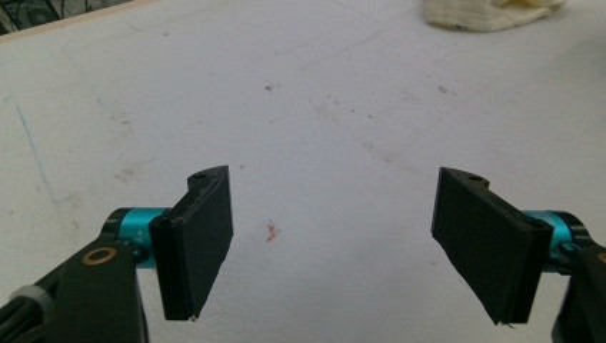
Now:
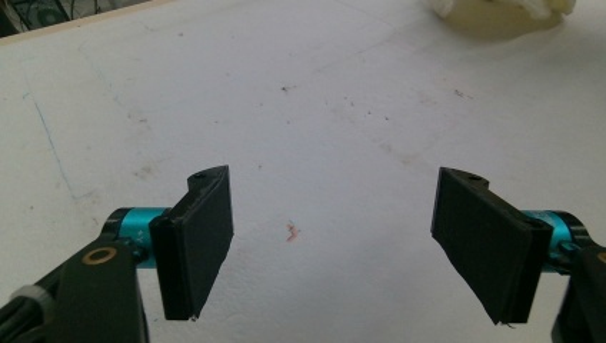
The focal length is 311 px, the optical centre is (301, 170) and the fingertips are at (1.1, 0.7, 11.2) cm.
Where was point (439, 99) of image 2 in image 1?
[422, 96]
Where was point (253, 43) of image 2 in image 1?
[238, 42]
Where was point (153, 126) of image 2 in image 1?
[136, 128]
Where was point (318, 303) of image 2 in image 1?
[296, 303]
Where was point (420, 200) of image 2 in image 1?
[402, 199]
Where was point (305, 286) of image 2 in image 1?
[283, 286]
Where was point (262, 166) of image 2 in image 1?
[244, 166]
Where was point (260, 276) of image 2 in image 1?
[239, 277]
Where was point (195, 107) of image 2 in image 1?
[178, 108]
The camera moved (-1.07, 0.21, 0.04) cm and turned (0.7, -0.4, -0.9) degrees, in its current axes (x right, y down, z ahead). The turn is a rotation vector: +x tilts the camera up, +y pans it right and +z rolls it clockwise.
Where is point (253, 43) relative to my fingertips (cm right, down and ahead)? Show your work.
Match in image 1: (238, 42)
Lens distortion: small
Corrected for the turn = (238, 42) rotated by (-0.7, 0.4, 0.9) degrees = (243, 46)
Shift in x = 243 - 253 = -10 px
Pixels from centre = 243 - 301 = -58 px
Depth = (focal length * move right - pixels from centre * move ahead) / shift = (311 * (-1.07) - (-58) * 0.04) / (-10) = (-332.77 - (-2.32)) / (-10) = -330.45 / (-10) = 33.0 cm
Right of the camera = (x - centre x) * depth / focal length = (253 - 301) * 33.0 / 311 = -5.1 cm
Down from the camera = (y - centre y) * depth / focal length = (43 - 170) * 33.0 / 311 = -13.5 cm
From the fingertips = (right, down, depth) - fingertips = (-5.1, -13.5, 33.0) - (1.1, 0.7, 11.2) = (-6.2, -14.2, 21.8) cm
If I closed now, would that point be between the fingertips? no
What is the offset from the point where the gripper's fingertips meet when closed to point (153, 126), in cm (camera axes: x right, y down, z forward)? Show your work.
Match in image 1: (136, 128)
Lens distortion: small, but there's too little parallax to triangulate reliably
Estimated depth ~ 23.3 cm
Right of the camera = (x - centre x) * depth / focal length = (153 - 301) * 23.3 / 311 = -11.1 cm
Down from the camera = (y - centre y) * depth / focal length = (126 - 170) * 23.3 / 311 = -3.3 cm
From the fingertips = (right, down, depth) - fingertips = (-11.1, -3.3, 23.3) - (1.1, 0.7, 11.2) = (-12.2, -4.0, 12.1) cm
If I closed now, would that point be between the fingertips? no
